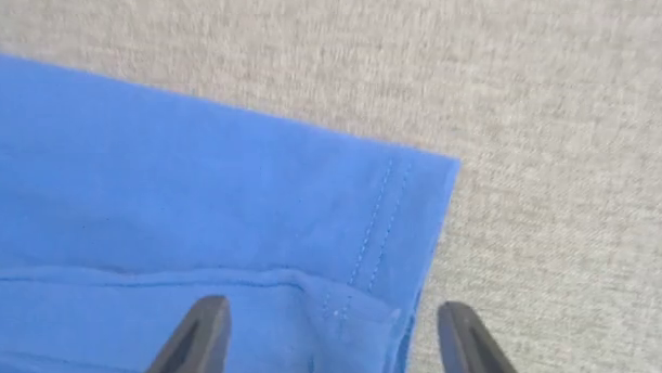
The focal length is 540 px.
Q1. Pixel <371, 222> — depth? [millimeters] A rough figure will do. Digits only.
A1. 142

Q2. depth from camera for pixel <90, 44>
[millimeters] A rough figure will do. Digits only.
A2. 169

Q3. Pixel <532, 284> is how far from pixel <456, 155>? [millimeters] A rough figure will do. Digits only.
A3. 42

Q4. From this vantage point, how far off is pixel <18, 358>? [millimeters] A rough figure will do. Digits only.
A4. 144

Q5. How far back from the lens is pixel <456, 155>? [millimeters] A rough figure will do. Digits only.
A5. 155

